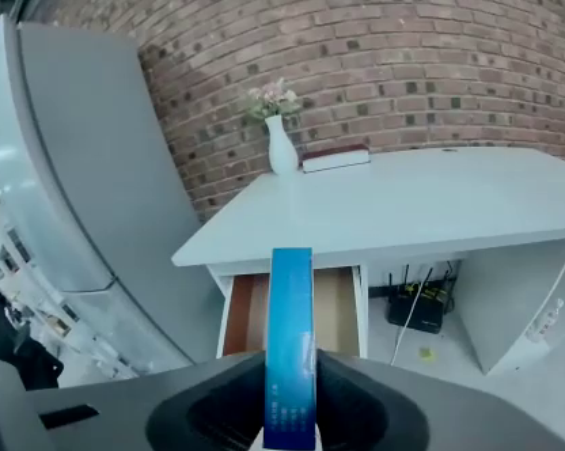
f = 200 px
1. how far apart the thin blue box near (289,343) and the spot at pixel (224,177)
Estimated: 38.6 inches.
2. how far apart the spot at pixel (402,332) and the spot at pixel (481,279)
Estimated: 17.5 inches.
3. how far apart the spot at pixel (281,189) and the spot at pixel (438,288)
Estimated: 40.3 inches.
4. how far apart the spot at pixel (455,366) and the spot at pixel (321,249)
Estimated: 37.8 inches.
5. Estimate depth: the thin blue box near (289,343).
Its depth is about 3.6 inches.
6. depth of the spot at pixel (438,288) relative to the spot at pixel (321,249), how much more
by 25.0 inches
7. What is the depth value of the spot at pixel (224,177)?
It's roughly 38.7 inches from the lens.
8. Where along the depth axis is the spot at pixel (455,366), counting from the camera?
The depth is 24.1 inches.
